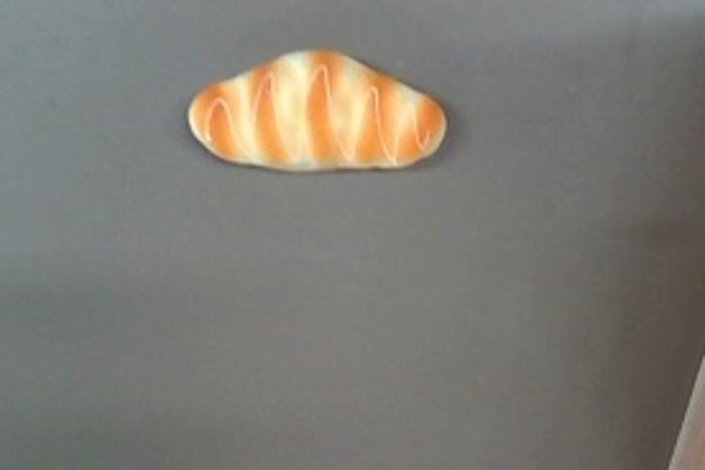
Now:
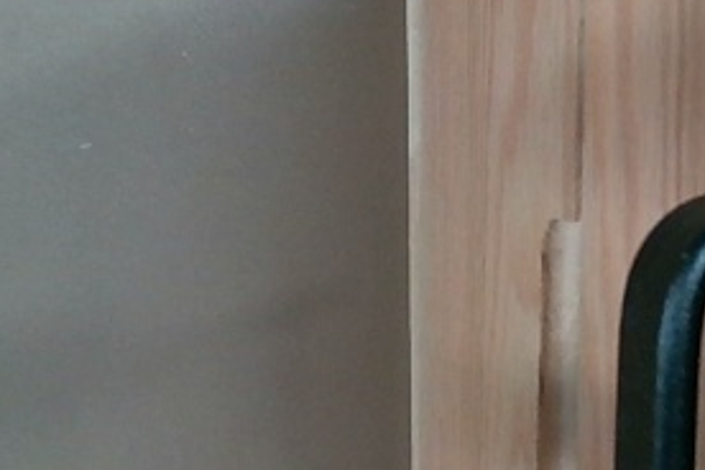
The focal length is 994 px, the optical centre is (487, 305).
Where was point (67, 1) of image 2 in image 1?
[592, 1]
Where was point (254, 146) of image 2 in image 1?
[671, 119]
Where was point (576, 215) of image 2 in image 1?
out of view
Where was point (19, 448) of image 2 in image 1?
[472, 263]
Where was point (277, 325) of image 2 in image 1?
[648, 237]
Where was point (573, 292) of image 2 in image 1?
out of view
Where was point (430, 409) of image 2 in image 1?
out of view
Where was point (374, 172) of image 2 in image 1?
out of view
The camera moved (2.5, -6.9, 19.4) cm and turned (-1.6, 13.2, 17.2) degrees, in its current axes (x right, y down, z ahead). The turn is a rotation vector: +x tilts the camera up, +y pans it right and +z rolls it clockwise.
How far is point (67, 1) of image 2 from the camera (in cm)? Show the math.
In image 1: (592, 1)
Lens distortion: small
Corrected for the turn = (592, 1) rotated by (1.6, -13.2, -17.2) degrees = (264, -17)
Parallax in x = 264 − 67 = 197 px
Pixels from centre = 264 − 487 = -223 px
Depth = (focal length × move right − pixels from centre × move ahead) ÷ parallax = (994 × 2.5 − (-223) × 19.4) ÷ 197 = (2485 − (-4326.2)) ÷ 197 = 6811.2 ÷ 197 = 34.6 cm
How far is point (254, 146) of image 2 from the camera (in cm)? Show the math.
In image 1: (671, 119)
Lens distortion: small
Corrected for the turn = (671, 119) rotated by (1.6, -13.2, -17.2) degrees = (377, 80)
Parallax in x = 377 − 254 = 123 px
Pixels from centre = 377 − 487 = -110 px
Depth = (focal length × move right − pixels from centre × move ahead) ÷ parallax = (994 × 2.5 − (-110) × 19.4) ÷ 123 = (2485 − (-2134)) ÷ 123 = 4619 ÷ 123 = 37.6 cm
